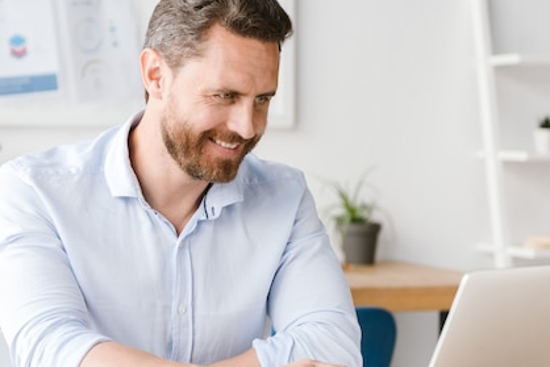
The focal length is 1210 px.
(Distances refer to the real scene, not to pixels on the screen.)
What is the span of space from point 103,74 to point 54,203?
5.88 feet

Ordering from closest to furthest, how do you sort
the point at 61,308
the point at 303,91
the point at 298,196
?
the point at 61,308, the point at 298,196, the point at 303,91

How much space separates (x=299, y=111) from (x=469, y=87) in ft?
2.14

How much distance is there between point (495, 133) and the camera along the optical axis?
4.17m

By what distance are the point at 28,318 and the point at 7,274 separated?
103 mm

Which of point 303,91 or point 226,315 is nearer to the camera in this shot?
point 226,315

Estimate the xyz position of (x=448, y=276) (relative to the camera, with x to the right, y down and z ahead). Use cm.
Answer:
(52, 28, 368)

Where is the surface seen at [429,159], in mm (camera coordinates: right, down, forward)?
(538, -82, 4253)

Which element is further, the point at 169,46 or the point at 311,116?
the point at 311,116

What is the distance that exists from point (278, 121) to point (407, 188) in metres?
0.55

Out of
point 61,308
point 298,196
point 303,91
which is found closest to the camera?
point 61,308

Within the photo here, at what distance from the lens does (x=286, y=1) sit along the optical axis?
13.1 ft

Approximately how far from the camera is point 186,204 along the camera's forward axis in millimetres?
2148

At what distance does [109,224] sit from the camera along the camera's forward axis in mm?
2066

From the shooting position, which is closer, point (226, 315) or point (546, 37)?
point (226, 315)

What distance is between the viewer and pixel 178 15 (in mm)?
2041

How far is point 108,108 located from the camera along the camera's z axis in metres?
3.77

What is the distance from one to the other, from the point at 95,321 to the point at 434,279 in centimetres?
175

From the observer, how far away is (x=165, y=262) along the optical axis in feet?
6.85

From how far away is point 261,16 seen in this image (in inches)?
78.6

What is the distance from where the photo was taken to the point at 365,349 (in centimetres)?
299

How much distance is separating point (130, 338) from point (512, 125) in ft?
8.51

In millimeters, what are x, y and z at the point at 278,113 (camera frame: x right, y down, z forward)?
(11, -229, 3993)
